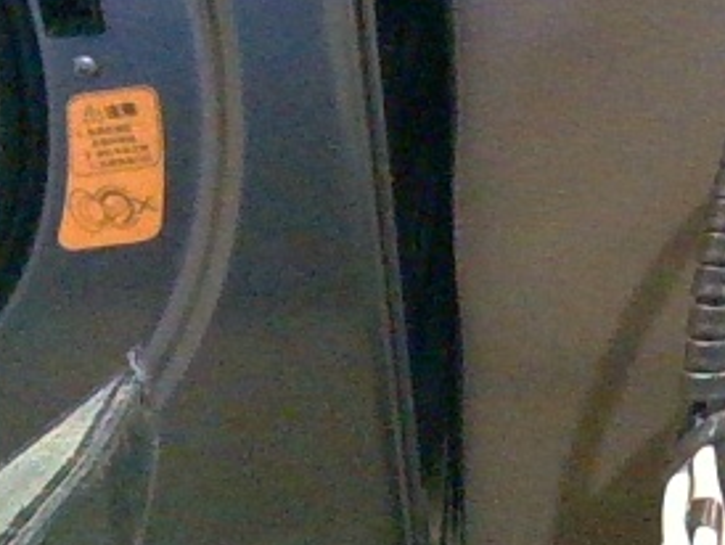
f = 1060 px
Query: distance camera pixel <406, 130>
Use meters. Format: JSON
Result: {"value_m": 0.371}
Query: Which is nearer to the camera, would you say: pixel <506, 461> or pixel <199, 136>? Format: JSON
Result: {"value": "pixel <199, 136>"}
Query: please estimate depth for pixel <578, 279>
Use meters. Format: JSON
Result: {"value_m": 0.400}
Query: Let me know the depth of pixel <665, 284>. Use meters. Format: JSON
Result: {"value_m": 0.395}
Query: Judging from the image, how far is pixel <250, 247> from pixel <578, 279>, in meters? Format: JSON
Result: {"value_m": 0.124}
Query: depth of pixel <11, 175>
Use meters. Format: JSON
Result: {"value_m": 0.375}
